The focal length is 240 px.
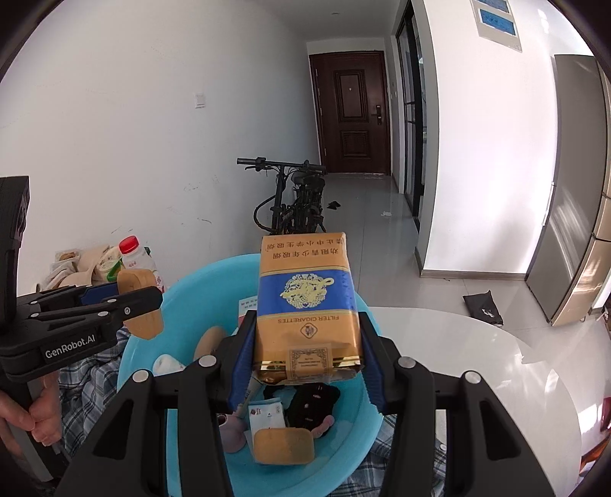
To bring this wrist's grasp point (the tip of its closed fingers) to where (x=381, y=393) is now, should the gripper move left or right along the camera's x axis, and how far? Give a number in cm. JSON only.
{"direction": "right", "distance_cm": 2.5}

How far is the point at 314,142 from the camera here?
3446 mm

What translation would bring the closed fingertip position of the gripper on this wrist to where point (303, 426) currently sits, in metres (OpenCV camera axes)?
(-0.002, 0.153, 0.082)

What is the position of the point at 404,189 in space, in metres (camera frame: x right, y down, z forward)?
(1.367, -0.923, 2.925)

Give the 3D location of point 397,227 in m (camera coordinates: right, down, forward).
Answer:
(0.908, -0.282, 2.162)

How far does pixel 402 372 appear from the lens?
71 millimetres

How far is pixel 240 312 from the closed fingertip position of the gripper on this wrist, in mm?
165

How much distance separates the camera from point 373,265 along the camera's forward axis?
5.669 ft

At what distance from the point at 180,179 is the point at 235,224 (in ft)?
1.88

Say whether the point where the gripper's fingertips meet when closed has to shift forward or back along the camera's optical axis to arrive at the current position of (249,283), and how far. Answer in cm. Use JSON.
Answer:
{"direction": "forward", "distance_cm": 17.9}

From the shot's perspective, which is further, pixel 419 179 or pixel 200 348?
pixel 419 179

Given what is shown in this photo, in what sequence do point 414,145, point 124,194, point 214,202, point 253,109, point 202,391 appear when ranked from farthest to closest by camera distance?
point 414,145
point 253,109
point 214,202
point 124,194
point 202,391

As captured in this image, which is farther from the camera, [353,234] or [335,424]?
[353,234]

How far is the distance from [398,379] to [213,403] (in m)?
0.06

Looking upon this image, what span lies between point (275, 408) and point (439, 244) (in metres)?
1.49

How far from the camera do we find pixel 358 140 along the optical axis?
11.450 ft

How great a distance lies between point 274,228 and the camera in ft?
4.46

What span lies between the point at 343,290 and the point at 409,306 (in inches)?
55.19

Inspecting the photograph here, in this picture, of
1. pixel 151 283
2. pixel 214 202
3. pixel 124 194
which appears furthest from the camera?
pixel 214 202

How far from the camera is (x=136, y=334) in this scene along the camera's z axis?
157mm

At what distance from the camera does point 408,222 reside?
7.307 ft

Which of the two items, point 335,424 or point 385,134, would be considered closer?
point 335,424

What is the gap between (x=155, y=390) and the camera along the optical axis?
0.06 metres

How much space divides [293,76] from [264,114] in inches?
44.40

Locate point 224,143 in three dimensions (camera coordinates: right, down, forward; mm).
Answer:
(-496, -697, 1278)

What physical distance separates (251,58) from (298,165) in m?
1.16

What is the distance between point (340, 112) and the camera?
10.797ft
